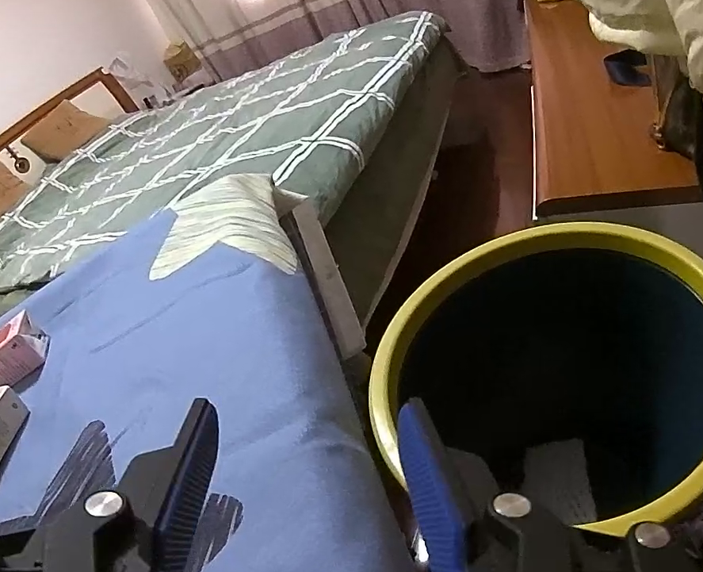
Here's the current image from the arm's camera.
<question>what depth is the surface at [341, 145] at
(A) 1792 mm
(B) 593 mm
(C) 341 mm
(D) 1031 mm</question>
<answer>(D)</answer>
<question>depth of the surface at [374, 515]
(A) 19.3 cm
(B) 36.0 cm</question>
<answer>(A)</answer>
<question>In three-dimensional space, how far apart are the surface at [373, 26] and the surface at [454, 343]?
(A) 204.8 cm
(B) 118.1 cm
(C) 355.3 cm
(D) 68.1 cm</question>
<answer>(A)</answer>
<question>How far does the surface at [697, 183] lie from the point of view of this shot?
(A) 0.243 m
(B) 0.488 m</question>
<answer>(B)</answer>
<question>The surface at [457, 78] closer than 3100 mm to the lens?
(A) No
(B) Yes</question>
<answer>(B)</answer>
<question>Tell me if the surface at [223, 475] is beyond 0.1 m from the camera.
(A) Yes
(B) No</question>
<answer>(A)</answer>
